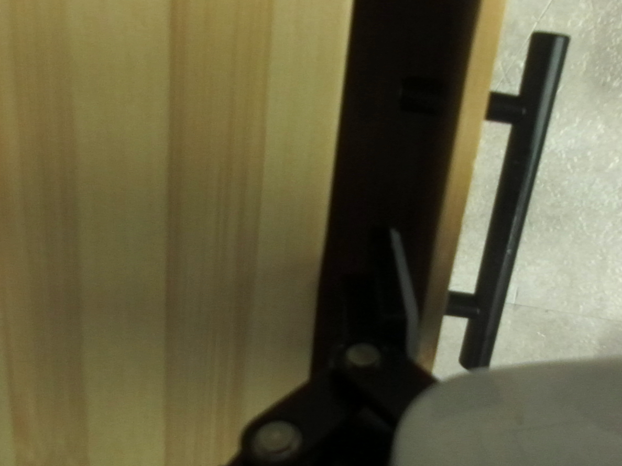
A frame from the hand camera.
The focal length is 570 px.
In camera coordinates, the spot at column 175, row 433 has a depth of 156 mm.
Along the camera's viewing axis, the spot at column 128, row 70 is 125 mm out.
Seen from the camera, the spot at column 569, row 202 lies at a depth of 277 mm.
